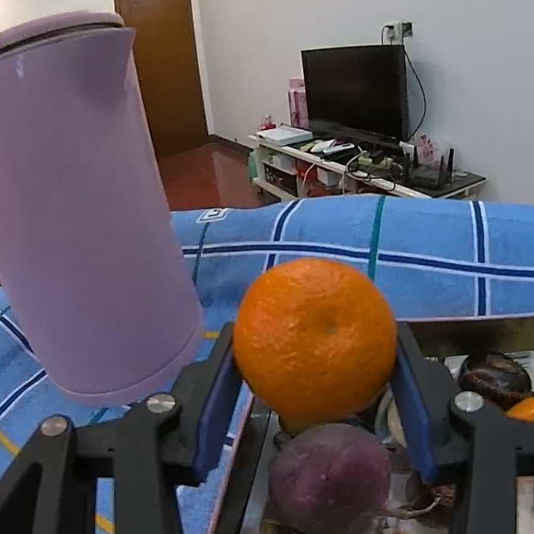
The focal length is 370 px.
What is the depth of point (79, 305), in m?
0.17
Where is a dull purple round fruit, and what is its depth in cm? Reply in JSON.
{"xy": [330, 476], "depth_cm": 11.6}
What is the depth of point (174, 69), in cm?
372.0
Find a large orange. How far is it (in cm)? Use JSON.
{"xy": [313, 330], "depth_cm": 9.0}
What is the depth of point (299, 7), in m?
2.10
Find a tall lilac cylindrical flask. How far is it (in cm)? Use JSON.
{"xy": [46, 102], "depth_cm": 13.2}
